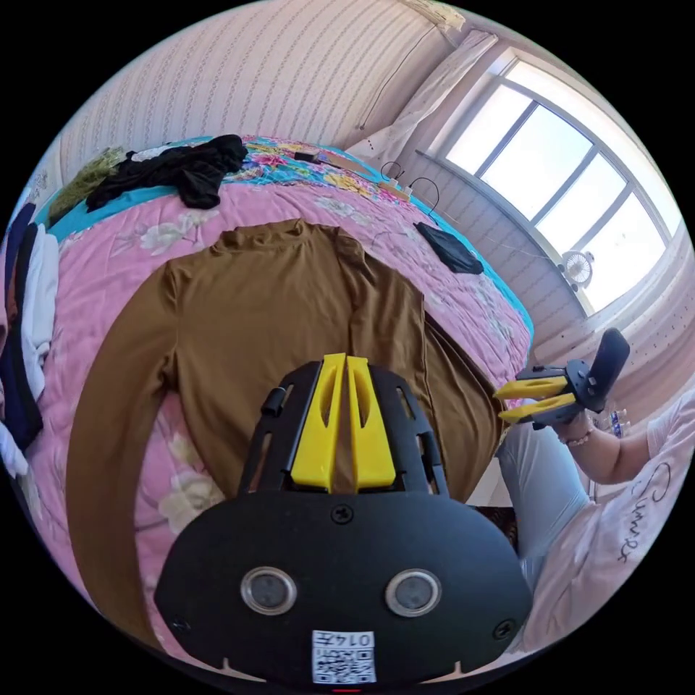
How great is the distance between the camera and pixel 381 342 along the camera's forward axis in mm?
313

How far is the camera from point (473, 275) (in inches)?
28.60

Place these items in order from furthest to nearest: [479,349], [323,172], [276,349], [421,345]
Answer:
[323,172]
[479,349]
[421,345]
[276,349]

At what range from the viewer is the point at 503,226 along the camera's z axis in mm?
1159

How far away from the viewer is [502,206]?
1086 mm

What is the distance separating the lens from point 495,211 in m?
1.15

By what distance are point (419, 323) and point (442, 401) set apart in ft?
0.48

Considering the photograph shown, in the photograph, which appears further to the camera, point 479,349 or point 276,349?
point 479,349

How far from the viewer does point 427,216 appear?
0.91 m

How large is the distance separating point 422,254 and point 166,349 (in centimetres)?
68.0

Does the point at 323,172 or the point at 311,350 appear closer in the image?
the point at 311,350

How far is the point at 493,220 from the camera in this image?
3.922 feet

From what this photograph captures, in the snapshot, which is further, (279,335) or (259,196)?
(259,196)

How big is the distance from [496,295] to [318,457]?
1.00 meters

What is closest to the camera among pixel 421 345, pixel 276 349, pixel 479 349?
pixel 276 349

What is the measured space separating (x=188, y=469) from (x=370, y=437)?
187 millimetres

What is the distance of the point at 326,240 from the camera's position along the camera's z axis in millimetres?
401

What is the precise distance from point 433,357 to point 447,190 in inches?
75.70

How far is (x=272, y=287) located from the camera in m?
0.29

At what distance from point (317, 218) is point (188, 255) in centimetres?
31.1

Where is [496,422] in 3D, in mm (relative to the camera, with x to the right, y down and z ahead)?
(312, 142, 353)

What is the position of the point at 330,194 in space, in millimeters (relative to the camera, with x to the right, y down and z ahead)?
(-64, -541, 559)

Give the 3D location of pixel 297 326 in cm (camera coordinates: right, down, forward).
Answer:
(-7.2, -3.9, 27.5)
